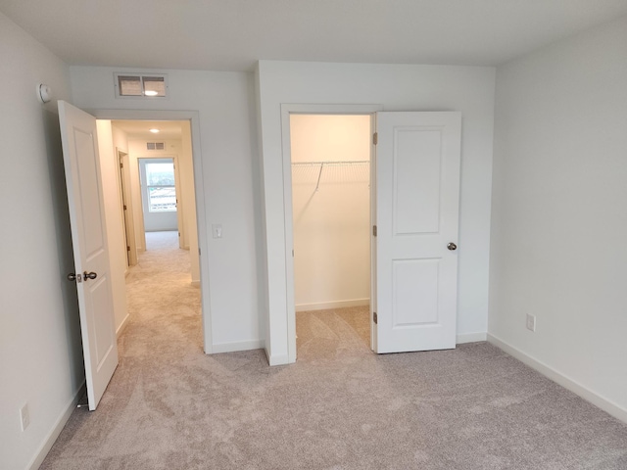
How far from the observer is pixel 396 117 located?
3.04 metres

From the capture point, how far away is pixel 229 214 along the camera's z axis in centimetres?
328

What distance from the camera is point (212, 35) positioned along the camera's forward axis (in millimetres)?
2369

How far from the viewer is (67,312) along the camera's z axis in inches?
104

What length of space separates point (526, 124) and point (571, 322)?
1463 mm

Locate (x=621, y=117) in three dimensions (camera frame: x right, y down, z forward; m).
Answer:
(1.77, -0.67, 2.27)

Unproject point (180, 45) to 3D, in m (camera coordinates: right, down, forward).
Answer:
(-0.85, -1.21, 2.53)

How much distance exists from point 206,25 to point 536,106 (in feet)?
7.65

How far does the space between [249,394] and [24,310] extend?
1.45m

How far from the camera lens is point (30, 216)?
7.08 ft

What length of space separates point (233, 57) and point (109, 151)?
1884 mm

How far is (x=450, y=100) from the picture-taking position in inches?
127

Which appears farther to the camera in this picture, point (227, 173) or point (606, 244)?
point (227, 173)

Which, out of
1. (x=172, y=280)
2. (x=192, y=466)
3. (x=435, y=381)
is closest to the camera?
(x=192, y=466)

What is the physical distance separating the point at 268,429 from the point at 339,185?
8.88ft

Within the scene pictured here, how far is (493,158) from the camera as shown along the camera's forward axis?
334 cm

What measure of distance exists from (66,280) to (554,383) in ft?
11.3

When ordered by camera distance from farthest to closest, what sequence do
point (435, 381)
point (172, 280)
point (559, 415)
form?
point (172, 280) → point (435, 381) → point (559, 415)

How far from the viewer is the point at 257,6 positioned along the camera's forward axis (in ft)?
6.51

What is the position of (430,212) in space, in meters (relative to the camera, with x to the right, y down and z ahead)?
(0.95, -0.18, 3.20)

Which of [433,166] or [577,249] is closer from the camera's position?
[577,249]

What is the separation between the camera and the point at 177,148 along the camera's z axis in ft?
28.0
